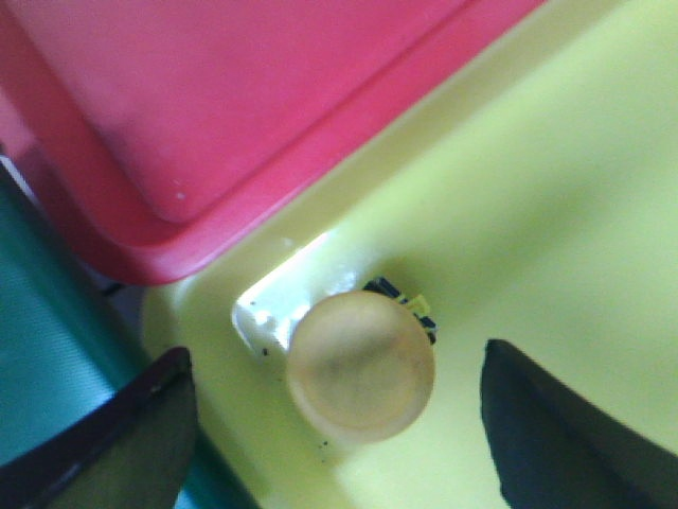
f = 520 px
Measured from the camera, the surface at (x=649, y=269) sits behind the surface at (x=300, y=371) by 61 millimetres.
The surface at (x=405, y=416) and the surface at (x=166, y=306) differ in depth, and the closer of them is the surface at (x=405, y=416).
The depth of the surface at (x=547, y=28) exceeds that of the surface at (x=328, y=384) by 50 millimetres.
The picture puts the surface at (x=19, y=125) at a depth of 192 millimetres.
